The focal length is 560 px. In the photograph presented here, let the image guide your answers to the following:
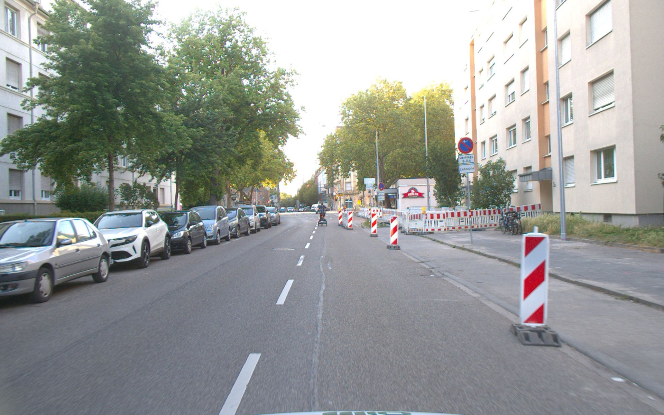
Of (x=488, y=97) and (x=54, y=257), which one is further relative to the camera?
(x=488, y=97)

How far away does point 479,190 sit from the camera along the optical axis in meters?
33.3

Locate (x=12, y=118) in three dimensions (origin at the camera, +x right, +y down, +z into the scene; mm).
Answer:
(-18794, -4753, 32300)

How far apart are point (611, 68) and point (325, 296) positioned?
57.5 ft

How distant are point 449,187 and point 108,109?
26.9 metres

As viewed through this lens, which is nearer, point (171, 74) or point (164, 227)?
point (164, 227)

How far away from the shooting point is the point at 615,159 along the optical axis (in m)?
22.0

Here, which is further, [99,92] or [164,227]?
[99,92]

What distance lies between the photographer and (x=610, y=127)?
2181cm

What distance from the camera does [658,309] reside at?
781 cm

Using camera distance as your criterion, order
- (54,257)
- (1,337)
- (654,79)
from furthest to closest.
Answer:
(654,79) > (54,257) > (1,337)

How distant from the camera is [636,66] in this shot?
65.5 feet

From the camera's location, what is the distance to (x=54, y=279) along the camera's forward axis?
32.3 feet

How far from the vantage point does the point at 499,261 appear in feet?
48.3

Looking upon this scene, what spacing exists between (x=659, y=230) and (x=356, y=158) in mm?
59843

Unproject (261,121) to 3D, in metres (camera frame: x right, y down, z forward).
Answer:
(-6.16, -6.39, 45.34)

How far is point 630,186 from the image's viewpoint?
66.8ft

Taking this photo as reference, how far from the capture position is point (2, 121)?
101 ft

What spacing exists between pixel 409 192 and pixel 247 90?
30.3m

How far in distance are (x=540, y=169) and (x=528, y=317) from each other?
25.7 metres

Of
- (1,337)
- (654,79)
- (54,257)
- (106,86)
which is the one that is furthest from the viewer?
(106,86)

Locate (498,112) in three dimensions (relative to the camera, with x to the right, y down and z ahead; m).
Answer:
(11.36, -6.19, 39.43)

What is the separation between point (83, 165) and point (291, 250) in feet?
40.1
